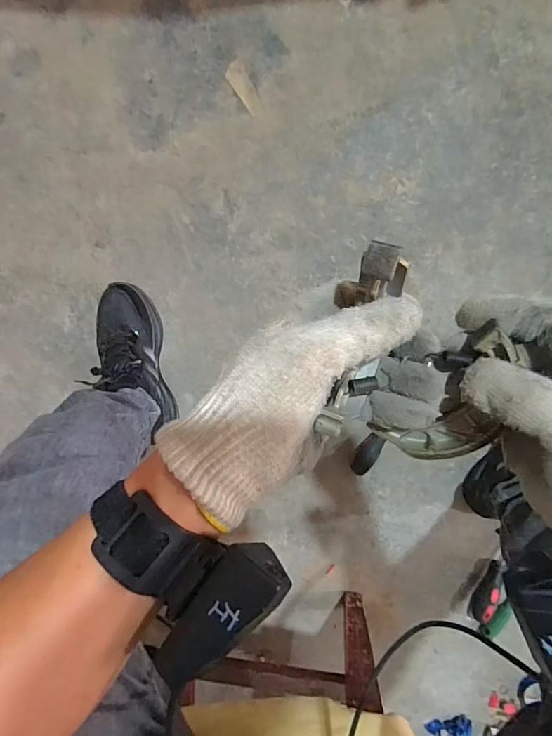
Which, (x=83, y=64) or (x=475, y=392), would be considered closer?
(x=475, y=392)

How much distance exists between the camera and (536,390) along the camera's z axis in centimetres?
20.3

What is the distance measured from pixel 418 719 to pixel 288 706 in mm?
492

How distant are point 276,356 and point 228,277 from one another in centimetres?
51.7

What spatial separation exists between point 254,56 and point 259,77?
0.101 ft

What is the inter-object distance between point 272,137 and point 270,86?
0.07 meters

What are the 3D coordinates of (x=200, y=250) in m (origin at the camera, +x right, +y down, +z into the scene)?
(-0.122, -0.190, 0.683)

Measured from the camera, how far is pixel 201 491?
7.89 inches

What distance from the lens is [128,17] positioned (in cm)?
64.8

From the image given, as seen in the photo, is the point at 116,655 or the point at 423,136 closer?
the point at 116,655

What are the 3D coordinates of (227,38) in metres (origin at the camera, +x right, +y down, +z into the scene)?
(-0.073, -0.499, 0.640)

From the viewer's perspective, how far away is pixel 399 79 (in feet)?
2.05

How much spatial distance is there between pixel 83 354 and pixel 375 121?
0.60 metres

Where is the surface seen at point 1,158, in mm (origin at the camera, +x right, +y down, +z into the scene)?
(-449, -342, 689)

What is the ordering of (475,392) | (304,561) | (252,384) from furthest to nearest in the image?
(304,561) → (475,392) → (252,384)

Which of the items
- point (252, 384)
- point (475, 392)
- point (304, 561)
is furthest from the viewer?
point (304, 561)

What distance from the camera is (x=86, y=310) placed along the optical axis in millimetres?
712

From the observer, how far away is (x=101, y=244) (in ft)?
2.28

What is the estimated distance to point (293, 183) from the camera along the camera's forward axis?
664 mm

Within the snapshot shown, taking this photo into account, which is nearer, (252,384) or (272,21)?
(252,384)

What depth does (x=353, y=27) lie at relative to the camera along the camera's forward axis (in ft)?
2.04

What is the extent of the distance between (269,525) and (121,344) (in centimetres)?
39.5

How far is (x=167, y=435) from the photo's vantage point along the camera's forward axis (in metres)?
0.20
